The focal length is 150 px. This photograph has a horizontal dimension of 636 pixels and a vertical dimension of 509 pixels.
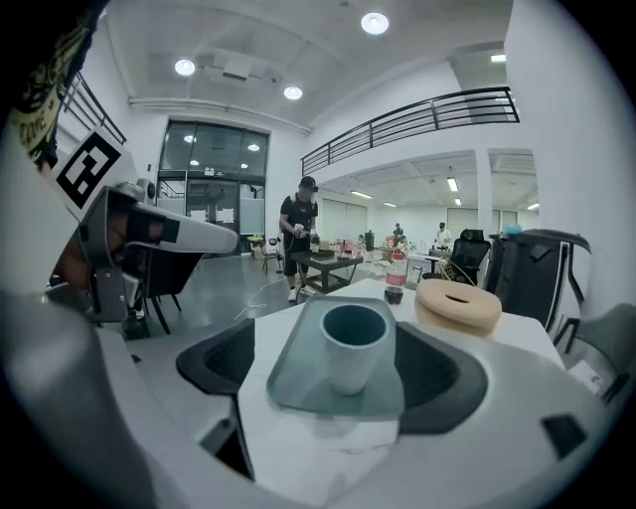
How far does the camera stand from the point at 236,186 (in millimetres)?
4507

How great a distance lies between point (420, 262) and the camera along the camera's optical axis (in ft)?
8.830

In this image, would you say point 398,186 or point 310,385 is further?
point 398,186

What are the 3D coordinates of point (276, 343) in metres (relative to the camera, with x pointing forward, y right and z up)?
(0.282, -0.095, -0.191)

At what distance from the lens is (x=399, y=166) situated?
2770mm

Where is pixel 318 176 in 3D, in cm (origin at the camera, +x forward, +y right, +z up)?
(460.2, -11.5, 248.9)

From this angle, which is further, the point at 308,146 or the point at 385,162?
the point at 308,146

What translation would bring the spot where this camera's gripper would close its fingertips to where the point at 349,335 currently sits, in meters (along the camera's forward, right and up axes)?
(0.093, 0.046, -0.067)

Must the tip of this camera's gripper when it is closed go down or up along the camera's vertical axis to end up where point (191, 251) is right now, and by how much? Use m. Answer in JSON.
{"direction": "up", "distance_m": 0.055}

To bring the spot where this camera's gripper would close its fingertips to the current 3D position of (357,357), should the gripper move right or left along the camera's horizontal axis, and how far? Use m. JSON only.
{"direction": "right", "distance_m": 0.043}

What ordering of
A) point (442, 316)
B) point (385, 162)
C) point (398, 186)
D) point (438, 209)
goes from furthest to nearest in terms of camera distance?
point (438, 209) → point (398, 186) → point (385, 162) → point (442, 316)

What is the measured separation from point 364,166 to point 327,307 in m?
3.606

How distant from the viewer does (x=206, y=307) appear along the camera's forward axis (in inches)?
64.27

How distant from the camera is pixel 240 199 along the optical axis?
4720mm

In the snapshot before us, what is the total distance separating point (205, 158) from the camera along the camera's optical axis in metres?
3.690

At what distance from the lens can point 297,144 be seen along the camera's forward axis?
5.219 meters

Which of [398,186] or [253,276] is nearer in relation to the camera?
[253,276]

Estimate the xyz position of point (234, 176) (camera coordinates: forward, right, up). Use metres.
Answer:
(4.391, -3.002, 2.603)

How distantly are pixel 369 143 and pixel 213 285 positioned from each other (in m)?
4.538

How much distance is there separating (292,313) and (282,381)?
21.6cm

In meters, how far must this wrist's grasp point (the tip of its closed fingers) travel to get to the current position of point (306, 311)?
0.316

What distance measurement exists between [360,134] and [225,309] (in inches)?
182.68

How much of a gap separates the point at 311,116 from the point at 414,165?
413.5 cm

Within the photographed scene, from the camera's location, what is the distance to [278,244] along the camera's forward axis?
3.288 metres

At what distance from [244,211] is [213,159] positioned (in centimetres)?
209.7

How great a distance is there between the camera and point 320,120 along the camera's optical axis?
4.436 m

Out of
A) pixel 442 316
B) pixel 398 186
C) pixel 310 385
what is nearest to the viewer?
pixel 310 385
